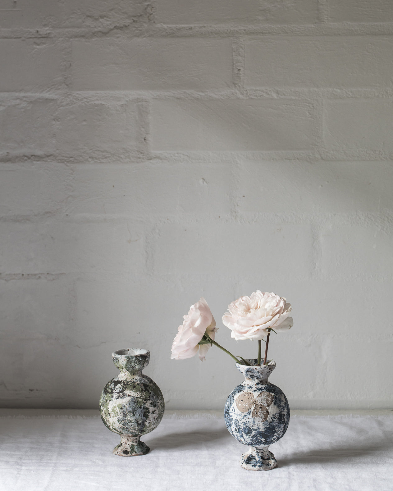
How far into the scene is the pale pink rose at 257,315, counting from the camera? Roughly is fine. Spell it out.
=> eighty-nine centimetres
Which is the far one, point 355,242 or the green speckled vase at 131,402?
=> point 355,242
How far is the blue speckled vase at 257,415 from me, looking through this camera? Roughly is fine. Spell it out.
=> ninety centimetres
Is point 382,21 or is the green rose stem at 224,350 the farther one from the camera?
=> point 382,21
